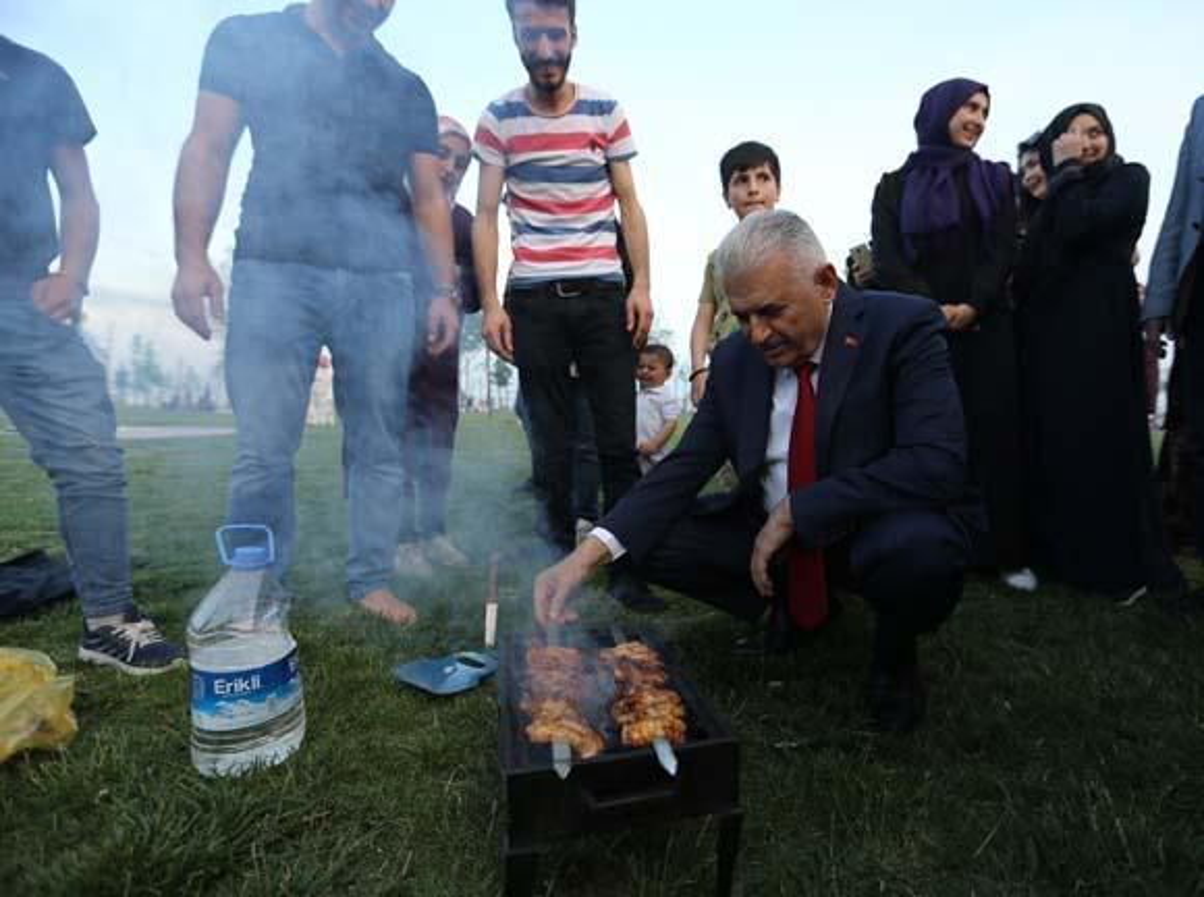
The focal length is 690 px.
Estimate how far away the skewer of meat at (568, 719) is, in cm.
191.1
